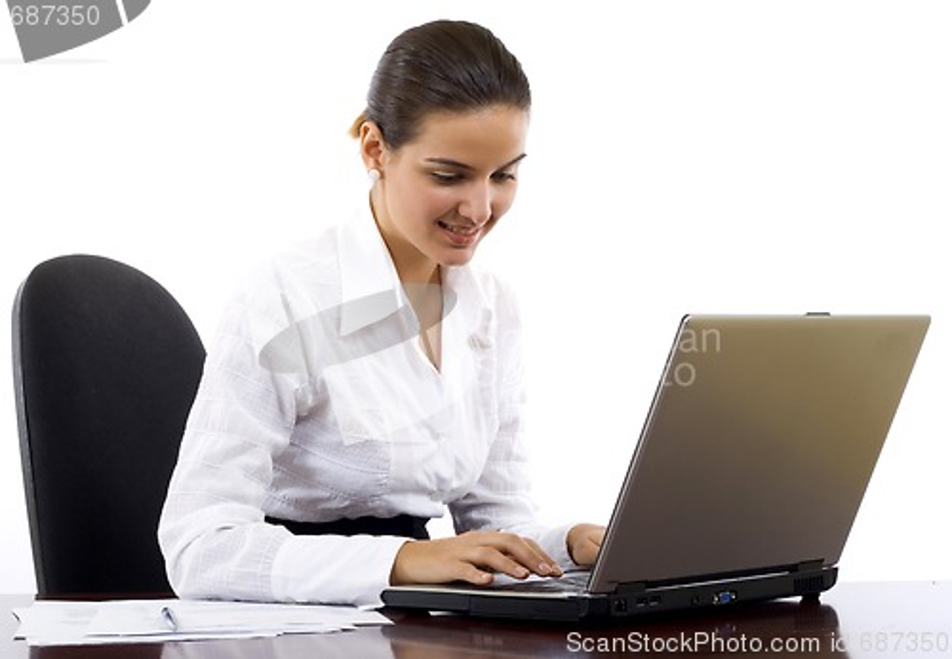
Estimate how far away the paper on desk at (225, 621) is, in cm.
226.8
